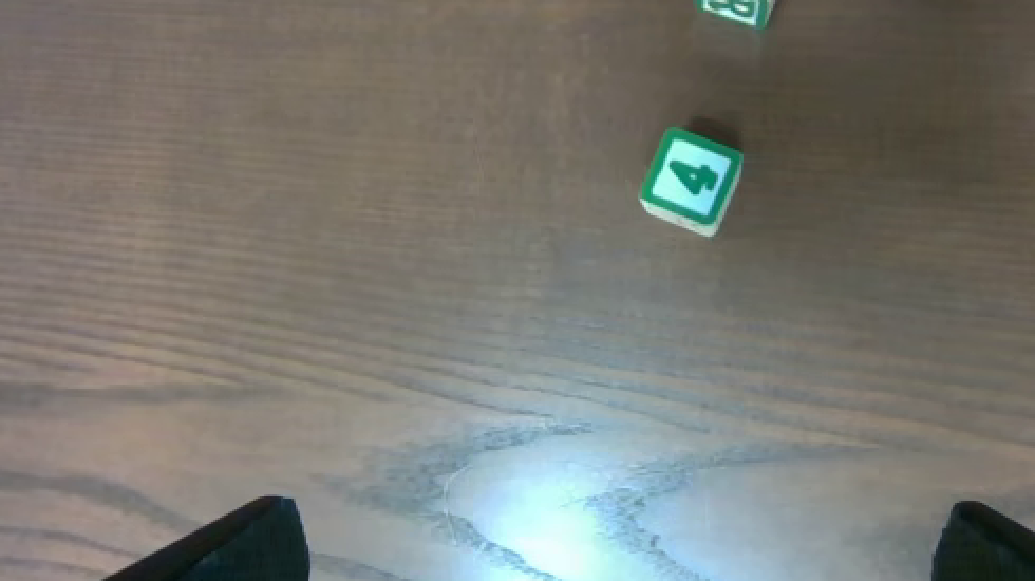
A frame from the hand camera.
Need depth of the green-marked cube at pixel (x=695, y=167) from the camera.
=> 9.8 inches
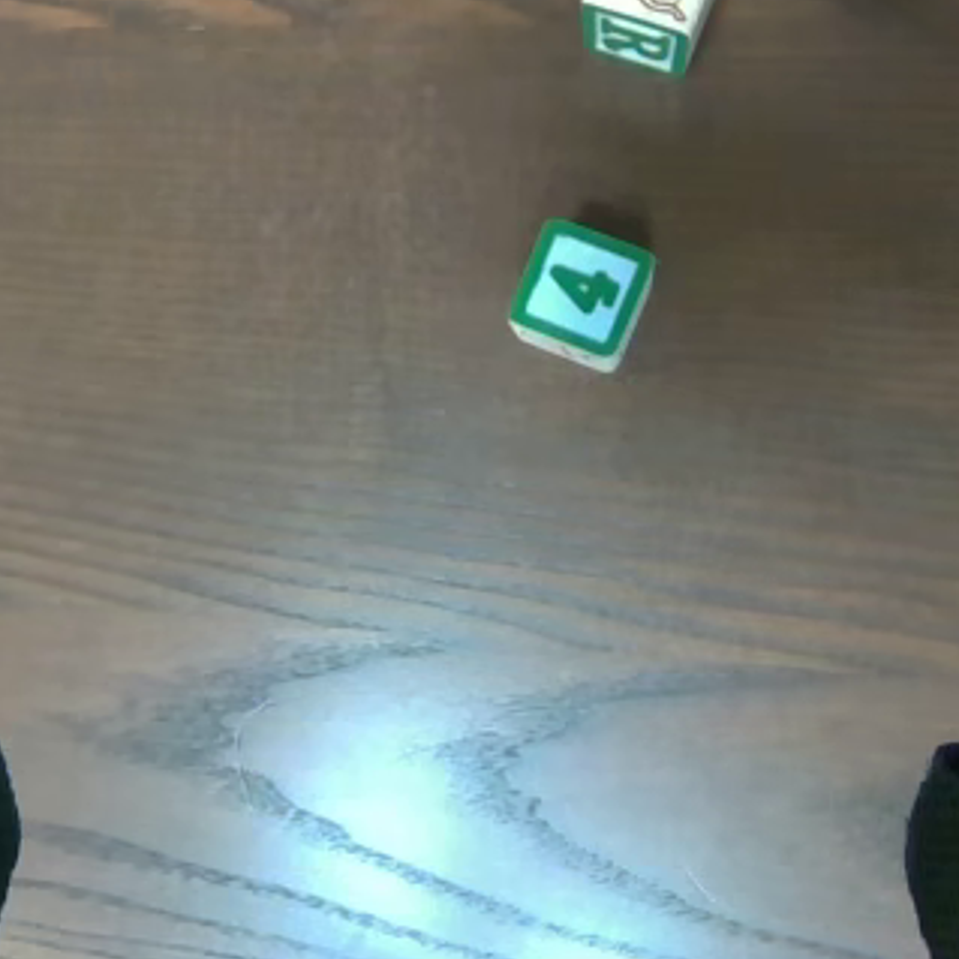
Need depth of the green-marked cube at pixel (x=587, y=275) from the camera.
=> 9.8 inches
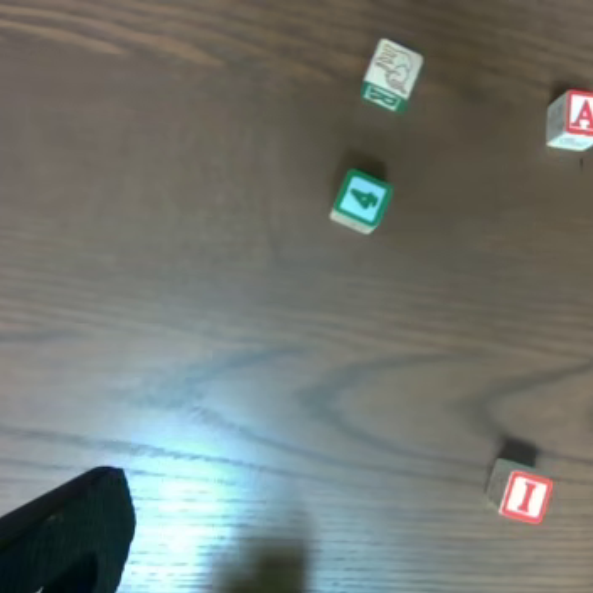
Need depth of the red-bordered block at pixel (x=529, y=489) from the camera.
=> 14.1 inches
